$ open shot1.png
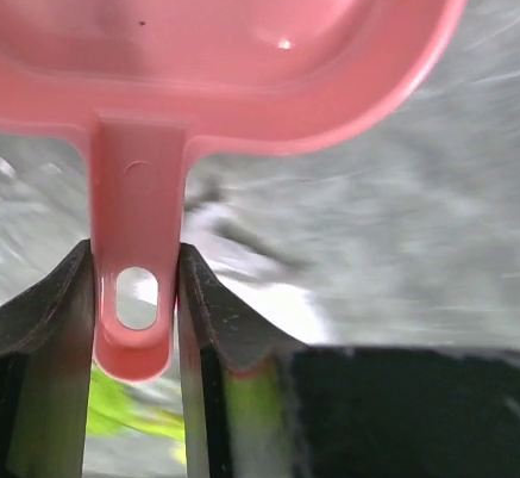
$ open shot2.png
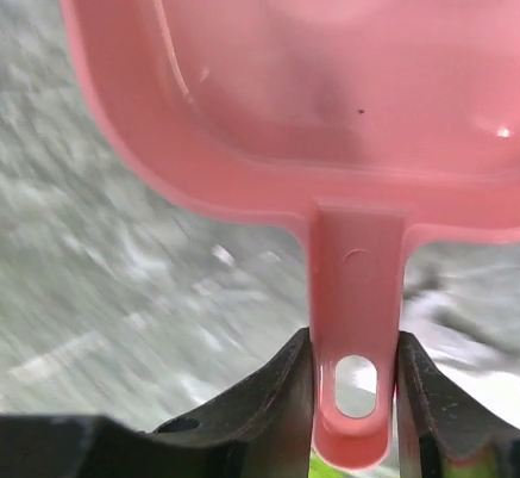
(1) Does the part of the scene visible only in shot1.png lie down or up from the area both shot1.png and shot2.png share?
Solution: Down.
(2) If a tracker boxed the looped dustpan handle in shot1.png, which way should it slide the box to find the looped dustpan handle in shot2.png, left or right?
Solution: Right.
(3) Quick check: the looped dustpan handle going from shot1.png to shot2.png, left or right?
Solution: Right.
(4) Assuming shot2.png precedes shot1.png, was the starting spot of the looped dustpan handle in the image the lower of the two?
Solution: Yes.
